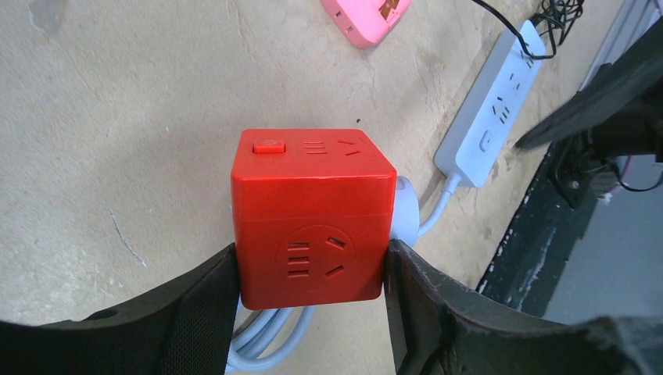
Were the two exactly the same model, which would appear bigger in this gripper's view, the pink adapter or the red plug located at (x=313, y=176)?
the red plug
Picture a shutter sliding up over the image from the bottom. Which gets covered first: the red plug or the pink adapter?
the red plug
